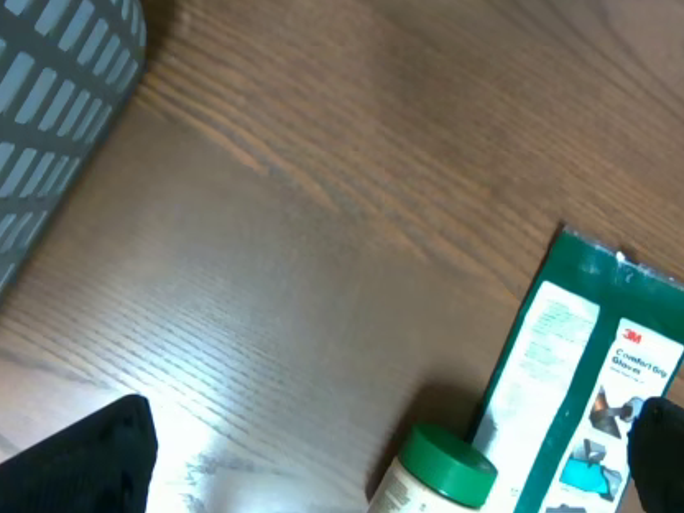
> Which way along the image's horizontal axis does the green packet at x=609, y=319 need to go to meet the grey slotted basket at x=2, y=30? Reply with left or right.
left
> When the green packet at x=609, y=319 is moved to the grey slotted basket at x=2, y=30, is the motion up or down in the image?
up
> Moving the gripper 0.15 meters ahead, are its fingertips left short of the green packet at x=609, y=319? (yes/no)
yes
